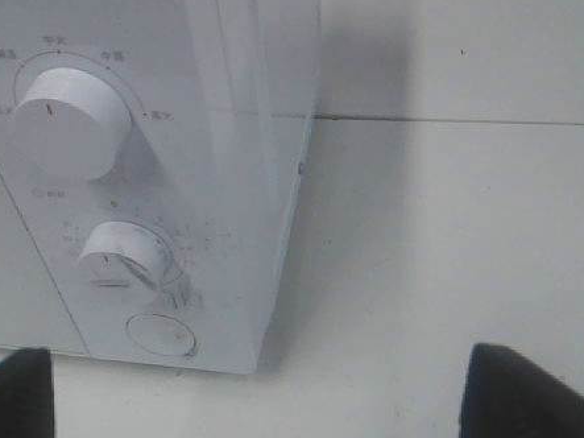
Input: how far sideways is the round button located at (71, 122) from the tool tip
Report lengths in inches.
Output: 2.3 in to the left
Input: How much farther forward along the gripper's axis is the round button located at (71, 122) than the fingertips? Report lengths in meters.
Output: 0.115 m
